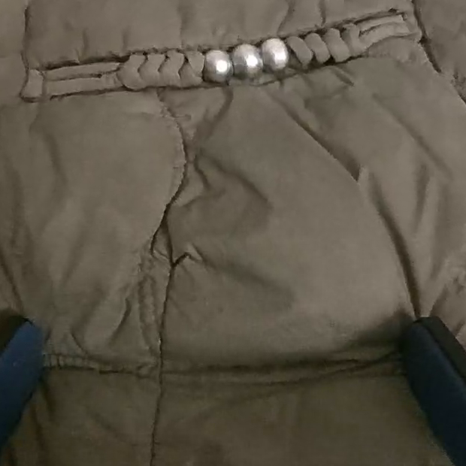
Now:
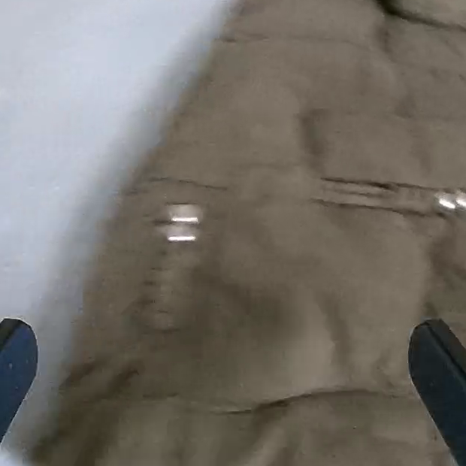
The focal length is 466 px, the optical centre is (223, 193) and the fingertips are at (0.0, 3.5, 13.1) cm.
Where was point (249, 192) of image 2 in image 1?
out of view
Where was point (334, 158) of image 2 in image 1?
[50, 38]
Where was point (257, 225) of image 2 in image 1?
out of view
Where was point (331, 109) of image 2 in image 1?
out of view
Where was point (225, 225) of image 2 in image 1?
out of view
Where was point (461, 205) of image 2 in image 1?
[247, 65]
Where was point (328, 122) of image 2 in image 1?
out of view
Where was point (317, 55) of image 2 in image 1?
out of view
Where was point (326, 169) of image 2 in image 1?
[39, 54]
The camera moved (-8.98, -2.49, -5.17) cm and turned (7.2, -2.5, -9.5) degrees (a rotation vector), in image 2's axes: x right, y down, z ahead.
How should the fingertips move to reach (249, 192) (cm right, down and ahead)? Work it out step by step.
In image 1: out of view, so can't triangulate
Depth by eye ~ 17.9 cm
Right of the camera = (x - centre x) * depth / focal length = (249 - 223) * 17.9 / 466 = 1.0 cm
Down from the camera = (y - centre y) * depth / focal length = (192 - 193) * 17.9 / 466 = 0.0 cm
From the fingertips = (right, down, depth) - fingertips = (1.0, 0.0, 17.9) - (0.0, 3.5, 13.1) = (1.0, -3.5, 4.8) cm
Between the fingers? no
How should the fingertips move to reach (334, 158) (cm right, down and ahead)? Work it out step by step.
In image 1: (50, 38)
Lens distortion: large, but it mostly cancels out here
With the camera's turn undone = (50, 38) rotated by (-7.2, 2.5, 9.5) degrees = (100, 79)
Disparity in x = 100 - 334 = -234 px
Pixels from centre = 100 - 223 = -123 px
Depth = (focal length * move right - pixels from centre * move ahead) / disparity = (466 * (-8.98) - (-123) * (-5.17)) / (-234) = (-4184.68 - 635.91) / (-234) = -4820.59 / (-234) = 20.6 cm
Right of the camera = (x - centre x) * depth / focal length = (334 - 223) * 20.6 / 466 = 4.9 cm
Down from the camera = (y - centre y) * depth / focal length = (158 - 193) * 20.6 / 466 = -1.5 cm
From the fingertips = (right, down, depth) - fingertips = (4.9, -1.5, 20.6) - (0.0, 3.5, 13.1) = (4.9, -5.0, 7.5) cm
Between the fingers? no
